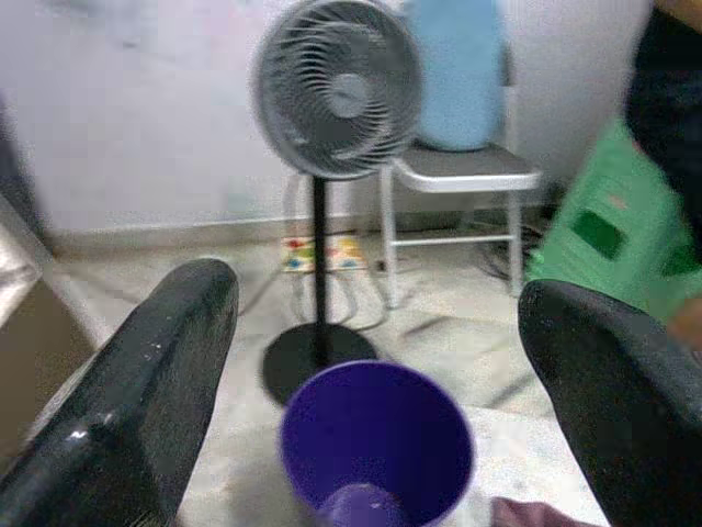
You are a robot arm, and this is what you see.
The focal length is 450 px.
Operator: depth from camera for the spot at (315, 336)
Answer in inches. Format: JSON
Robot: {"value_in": 38.6}
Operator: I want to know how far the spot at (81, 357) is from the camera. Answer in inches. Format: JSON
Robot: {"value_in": 14.2}
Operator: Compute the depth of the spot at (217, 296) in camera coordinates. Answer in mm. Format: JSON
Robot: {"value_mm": 85}
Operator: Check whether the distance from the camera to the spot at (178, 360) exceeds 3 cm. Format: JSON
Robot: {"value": true}
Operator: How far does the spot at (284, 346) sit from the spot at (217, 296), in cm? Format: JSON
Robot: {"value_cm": 102.1}
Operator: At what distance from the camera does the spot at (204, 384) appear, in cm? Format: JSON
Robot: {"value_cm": 8.0}
